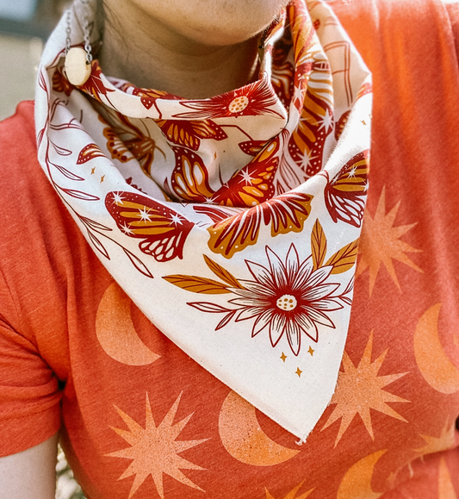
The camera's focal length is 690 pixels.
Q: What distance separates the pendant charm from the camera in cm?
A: Its depth is about 49.8 centimeters.
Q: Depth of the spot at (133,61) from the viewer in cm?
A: Depth: 52.9 centimeters.
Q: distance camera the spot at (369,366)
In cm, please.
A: About 47.6 centimeters from the camera.
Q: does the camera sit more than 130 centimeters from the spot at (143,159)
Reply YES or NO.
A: NO
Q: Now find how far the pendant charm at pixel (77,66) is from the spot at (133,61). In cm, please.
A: ~4.9 centimeters
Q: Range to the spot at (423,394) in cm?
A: 47.9 centimeters.
